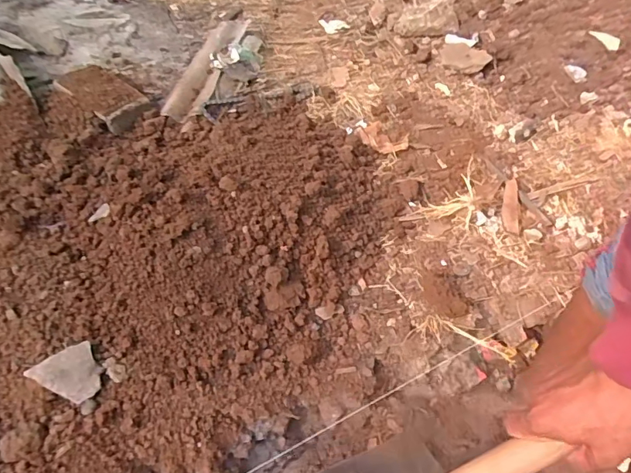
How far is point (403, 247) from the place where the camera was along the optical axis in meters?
0.814

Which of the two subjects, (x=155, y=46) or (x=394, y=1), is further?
(x=394, y=1)

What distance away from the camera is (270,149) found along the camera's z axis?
0.853 metres

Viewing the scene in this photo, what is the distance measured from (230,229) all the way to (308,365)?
9.31 inches

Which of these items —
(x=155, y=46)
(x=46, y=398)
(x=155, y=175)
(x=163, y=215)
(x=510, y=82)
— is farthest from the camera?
(x=155, y=46)

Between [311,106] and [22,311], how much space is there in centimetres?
67.6

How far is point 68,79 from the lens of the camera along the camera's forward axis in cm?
97.7

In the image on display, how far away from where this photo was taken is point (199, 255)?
0.666m

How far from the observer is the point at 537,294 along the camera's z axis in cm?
77.2

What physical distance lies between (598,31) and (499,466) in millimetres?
1127

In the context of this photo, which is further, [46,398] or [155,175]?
[155,175]

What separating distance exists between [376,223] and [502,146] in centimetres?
35.3

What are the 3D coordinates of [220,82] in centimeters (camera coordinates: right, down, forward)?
(-20.7, -33.7, 100.2)

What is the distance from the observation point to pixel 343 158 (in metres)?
0.890

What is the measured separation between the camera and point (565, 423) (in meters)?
0.388

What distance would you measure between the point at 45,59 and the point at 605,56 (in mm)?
1321

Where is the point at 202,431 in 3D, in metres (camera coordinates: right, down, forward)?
(-0.150, 0.258, 0.606)

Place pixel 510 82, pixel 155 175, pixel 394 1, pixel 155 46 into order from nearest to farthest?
pixel 155 175
pixel 510 82
pixel 155 46
pixel 394 1

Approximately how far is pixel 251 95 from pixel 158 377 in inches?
25.00

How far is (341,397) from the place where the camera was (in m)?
0.674

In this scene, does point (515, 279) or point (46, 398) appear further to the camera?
point (515, 279)

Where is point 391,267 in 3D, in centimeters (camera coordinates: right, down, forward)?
(13.2, 5.3, 79.5)

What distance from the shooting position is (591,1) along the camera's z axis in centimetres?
122.5
